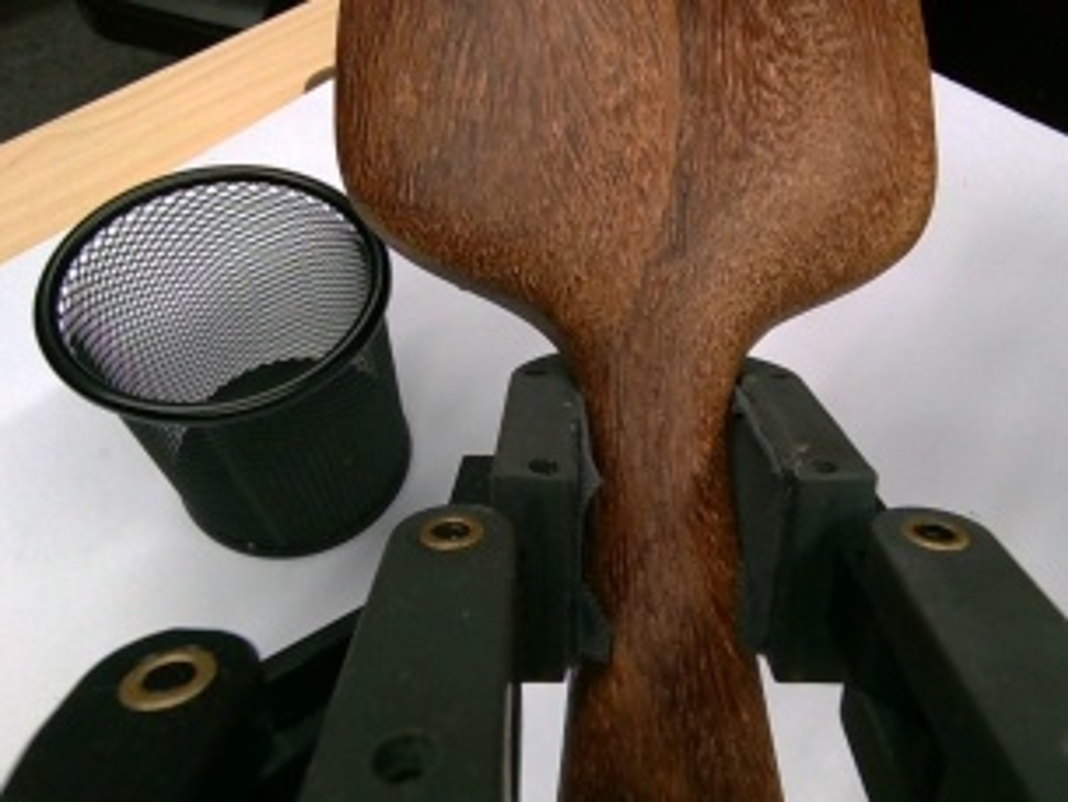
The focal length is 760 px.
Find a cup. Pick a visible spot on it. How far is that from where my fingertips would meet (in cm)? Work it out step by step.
Where the fingertips would meet: at (666, 434), depth ≈ 11.2 cm
Cup: at (215, 288), depth ≈ 25.3 cm
Forward = object depth − fingertip depth = 25.3 − 11.2 = 14.1 cm
Right of the fingertips ≈ -13.8 cm
Down from the fingertips ≈ -4.6 cm
Straight-line distance = √(forward² + right² + down²) = √(14.1² + (-13.8)² + (-4.6)²) = 20.3 cm
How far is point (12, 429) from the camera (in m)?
0.280
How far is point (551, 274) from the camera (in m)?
0.081
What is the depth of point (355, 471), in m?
0.246
